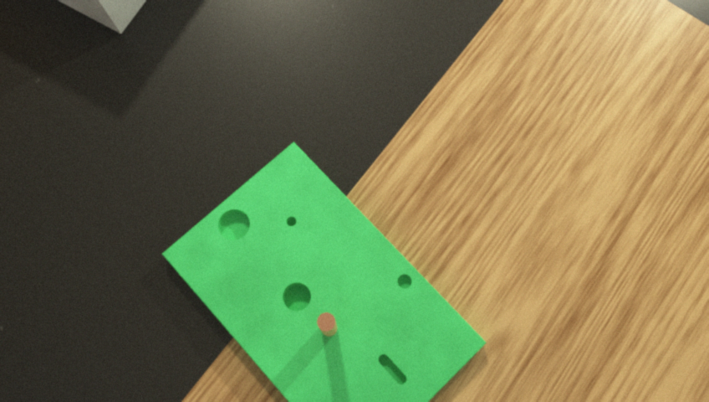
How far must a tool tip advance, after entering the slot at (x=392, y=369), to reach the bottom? 0.2 in
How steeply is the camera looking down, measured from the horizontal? 74°
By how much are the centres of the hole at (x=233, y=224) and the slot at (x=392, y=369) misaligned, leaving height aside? 5.2 in
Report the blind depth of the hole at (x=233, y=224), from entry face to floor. 0.3 in
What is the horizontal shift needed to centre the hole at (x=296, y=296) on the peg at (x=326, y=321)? 1.1 in
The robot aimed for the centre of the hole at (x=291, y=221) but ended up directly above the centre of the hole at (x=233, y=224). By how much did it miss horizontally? 1.4 in
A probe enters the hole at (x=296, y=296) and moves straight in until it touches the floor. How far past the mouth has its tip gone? 0.4 in
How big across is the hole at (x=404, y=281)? 0.4 in
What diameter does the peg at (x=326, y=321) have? 0.4 in
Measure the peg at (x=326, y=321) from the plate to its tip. 1.9 in
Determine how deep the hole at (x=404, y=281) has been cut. 0.2 in
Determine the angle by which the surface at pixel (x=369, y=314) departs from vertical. 90°
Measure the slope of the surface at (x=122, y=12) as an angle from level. 90°
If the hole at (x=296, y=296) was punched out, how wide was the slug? 0.7 in
